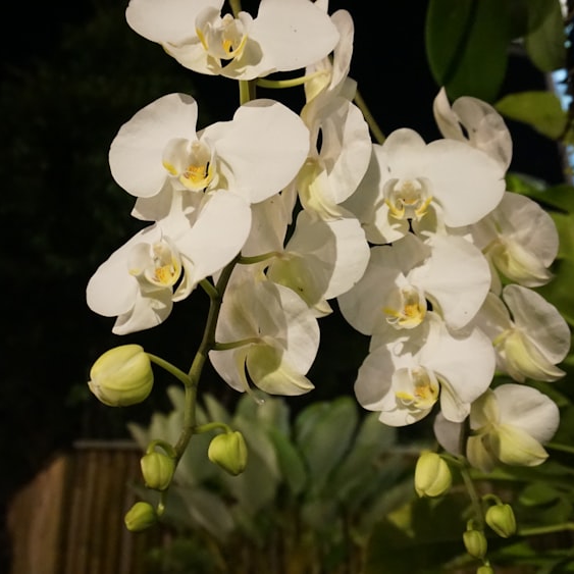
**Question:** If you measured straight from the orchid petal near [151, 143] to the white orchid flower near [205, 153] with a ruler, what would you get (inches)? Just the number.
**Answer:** 1.2

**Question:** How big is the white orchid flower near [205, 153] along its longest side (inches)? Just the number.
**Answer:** 3.7

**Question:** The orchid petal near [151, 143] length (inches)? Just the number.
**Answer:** 2.1

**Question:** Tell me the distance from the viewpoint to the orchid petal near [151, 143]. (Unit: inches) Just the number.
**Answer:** 15.4

